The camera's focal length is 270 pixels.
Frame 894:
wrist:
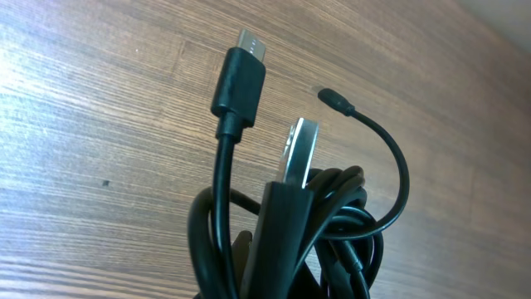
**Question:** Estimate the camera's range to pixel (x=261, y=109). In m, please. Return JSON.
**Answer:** {"answer_m": 0.294}

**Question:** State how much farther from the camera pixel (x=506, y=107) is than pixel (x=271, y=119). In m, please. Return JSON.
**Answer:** {"answer_m": 0.204}

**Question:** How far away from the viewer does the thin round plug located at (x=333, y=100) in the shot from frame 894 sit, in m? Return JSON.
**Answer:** {"answer_m": 0.332}

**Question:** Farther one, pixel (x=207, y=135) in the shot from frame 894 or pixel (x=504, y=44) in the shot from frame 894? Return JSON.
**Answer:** {"answer": "pixel (x=504, y=44) in the shot from frame 894"}

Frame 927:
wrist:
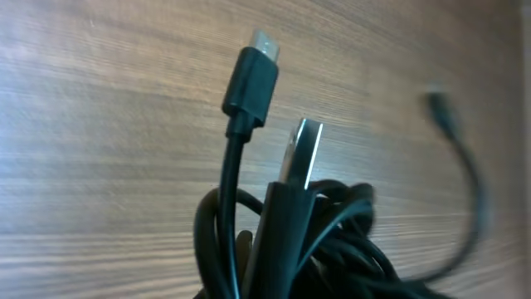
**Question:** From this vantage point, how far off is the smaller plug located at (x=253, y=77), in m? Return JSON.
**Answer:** {"answer_m": 0.095}

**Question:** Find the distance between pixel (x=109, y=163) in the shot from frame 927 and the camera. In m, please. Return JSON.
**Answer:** {"answer_m": 0.223}

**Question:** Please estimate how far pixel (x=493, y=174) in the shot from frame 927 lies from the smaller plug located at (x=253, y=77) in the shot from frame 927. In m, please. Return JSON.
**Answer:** {"answer_m": 0.678}

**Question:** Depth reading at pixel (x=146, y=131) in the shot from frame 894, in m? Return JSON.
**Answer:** {"answer_m": 0.244}

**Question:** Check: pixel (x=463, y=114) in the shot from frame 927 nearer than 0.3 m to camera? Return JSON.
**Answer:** {"answer": false}

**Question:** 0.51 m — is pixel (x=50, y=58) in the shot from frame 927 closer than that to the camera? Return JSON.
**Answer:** {"answer": true}

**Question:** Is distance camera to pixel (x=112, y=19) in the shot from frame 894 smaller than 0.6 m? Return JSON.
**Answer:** {"answer": true}

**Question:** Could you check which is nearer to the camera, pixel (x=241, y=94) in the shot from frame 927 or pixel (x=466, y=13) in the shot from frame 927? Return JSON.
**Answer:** {"answer": "pixel (x=241, y=94) in the shot from frame 927"}

